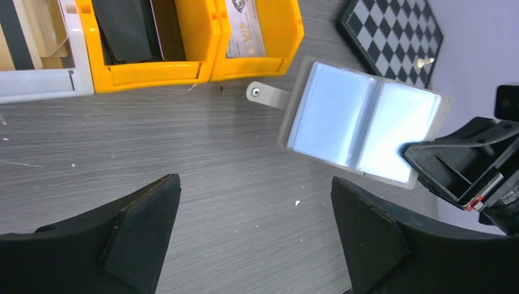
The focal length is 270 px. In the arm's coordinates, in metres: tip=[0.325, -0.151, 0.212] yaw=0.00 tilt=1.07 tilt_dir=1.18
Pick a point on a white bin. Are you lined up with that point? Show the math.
White bin: at (37, 80)
Going straight down, the gripper lands at: (162, 173)
Gap right in the picture ≈ -0.114 m
Gap up in the picture ≈ 0.080 m
Picture right, in the arm's axes = (cos(yaw), sin(yaw)) = (cos(0.00), sin(0.00)) = (1.000, 0.000)
Picture up, in the arm's axes = (-sin(yaw), cos(yaw)) = (0.000, 1.000)
Move = gap right × picture right + gap up × picture up = -0.114 × (1.000, 0.000) + 0.080 × (0.000, 1.000) = (-0.114, 0.080) m
Goal = tip + move = (0.325, -0.151) + (-0.114, 0.080) = (0.211, -0.071) m
Distance to move = √((-0.114)² + 0.080²) = 0.139 m
Lined up (within 0.02 m)? 0.139 ≥ 0.02, so no
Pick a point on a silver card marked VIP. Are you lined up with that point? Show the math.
Silver card marked VIP: at (245, 33)
Going straight down, the gripper lands at: (162, 173)
Gap right in the picture ≈ 0.101 m
Gap up in the picture ≈ 0.191 m
Picture right, in the arm's axes = (cos(yaw), sin(yaw)) = (cos(0.00), sin(0.00)) = (1.000, 0.000)
Picture up, in the arm's axes = (-sin(yaw), cos(yaw)) = (0.000, 1.000)
Move = gap right × picture right + gap up × picture up = 0.101 × (1.000, 0.000) + 0.191 × (0.000, 1.000) = (0.101, 0.191) m
Goal = tip + move = (0.325, -0.151) + (0.101, 0.191) = (0.426, 0.040) m
Distance to move = √(0.101² + 0.191²) = 0.216 m
Lined up (within 0.02 m)? 0.216 ≥ 0.02, so no
